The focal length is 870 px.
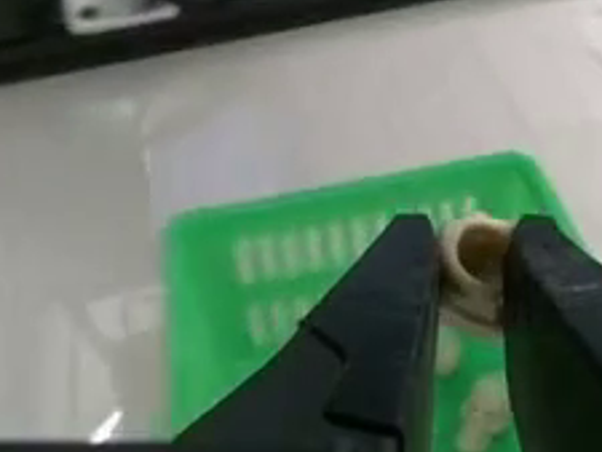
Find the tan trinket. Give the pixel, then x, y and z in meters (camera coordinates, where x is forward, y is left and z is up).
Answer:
(477, 255), at (0.114, -0.023, -0.004)

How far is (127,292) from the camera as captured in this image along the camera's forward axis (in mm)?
324

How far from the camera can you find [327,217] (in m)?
0.27

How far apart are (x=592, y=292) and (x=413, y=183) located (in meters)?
0.18

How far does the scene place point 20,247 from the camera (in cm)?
34.6

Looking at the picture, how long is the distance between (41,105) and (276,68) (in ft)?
0.36

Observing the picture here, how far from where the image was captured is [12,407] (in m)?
0.29

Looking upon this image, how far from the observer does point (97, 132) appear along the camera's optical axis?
0.39 metres

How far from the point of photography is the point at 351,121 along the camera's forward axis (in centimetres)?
38.1

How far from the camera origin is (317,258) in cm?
27.1

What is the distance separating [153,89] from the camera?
0.41m

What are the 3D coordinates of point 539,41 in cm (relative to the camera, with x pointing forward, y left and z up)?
(41.1, -11.7, 9.0)

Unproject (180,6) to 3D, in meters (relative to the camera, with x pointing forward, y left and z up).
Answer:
(0.427, 0.058, 0.108)

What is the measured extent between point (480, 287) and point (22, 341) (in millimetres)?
233

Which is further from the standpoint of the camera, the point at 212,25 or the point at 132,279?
the point at 212,25

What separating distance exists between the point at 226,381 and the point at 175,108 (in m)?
0.18

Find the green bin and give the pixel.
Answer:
(327, 271)

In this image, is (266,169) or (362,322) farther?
(266,169)

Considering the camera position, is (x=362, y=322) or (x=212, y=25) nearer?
(x=362, y=322)
